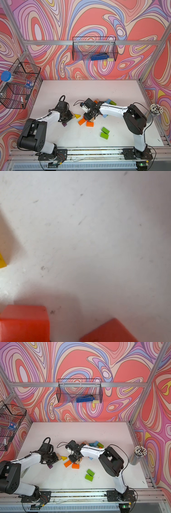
The spot at (39, 295) is at a depth of 4.2 inches.
The distance from the camera to the spot at (108, 205) is 4.5 inches.
The depth of the spot at (87, 187) is 4.3 inches.
The spot at (12, 197) and the red block @ (22, 326) differ in depth, and the closer of them is the red block @ (22, 326).
The spot at (74, 203) appears at a camera distance of 4.3 inches.
The camera sees the spot at (8, 212) at a depth of 3.9 inches.
Relative to the camera, the spot at (94, 184) sits at a depth of 4.4 inches.
The estimated distance from the spot at (8, 212) to the red block @ (22, 326) is 2.9 inches.
